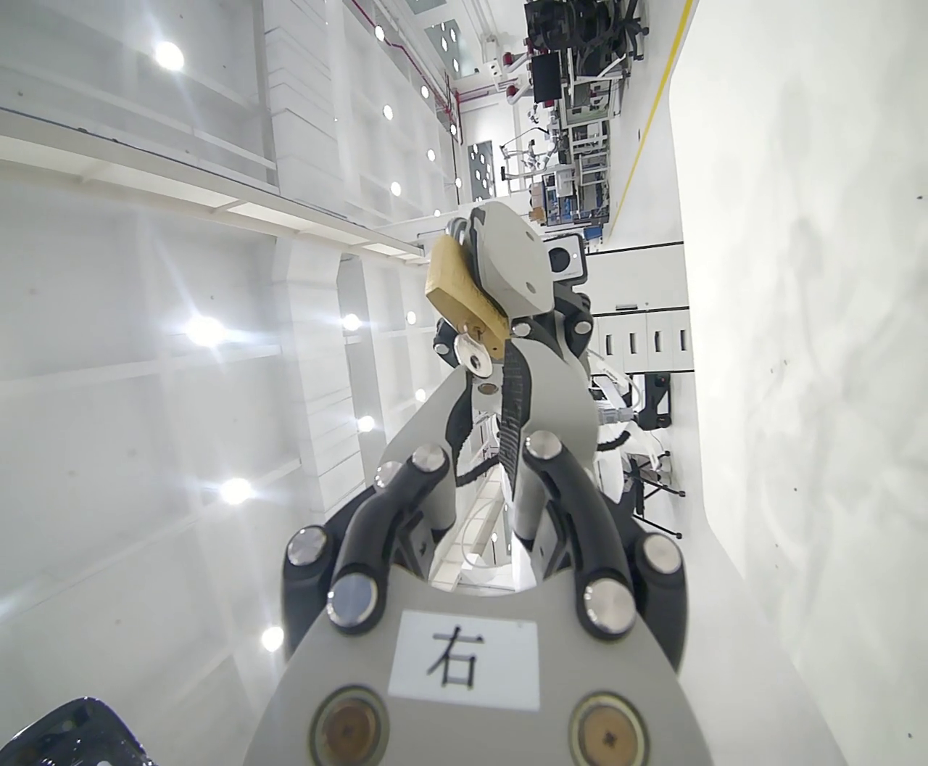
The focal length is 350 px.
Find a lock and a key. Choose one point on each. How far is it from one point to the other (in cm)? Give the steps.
Lock: at (459, 291), depth ≈ 12.5 cm
Key: at (474, 359), depth ≈ 13.6 cm
Gap across the image ≈ 2.5 cm
Depth gap = 13.6 − 12.5 = 1.1 cm
Straight-line distance = √(gap across the image² + depth gap²) = √(2.5² + 1.1²) = 2.7 cm
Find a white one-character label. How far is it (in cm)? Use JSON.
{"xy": [465, 660], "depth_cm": 4.9}
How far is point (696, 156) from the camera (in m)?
0.377
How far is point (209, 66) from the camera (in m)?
2.712
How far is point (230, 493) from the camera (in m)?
2.913
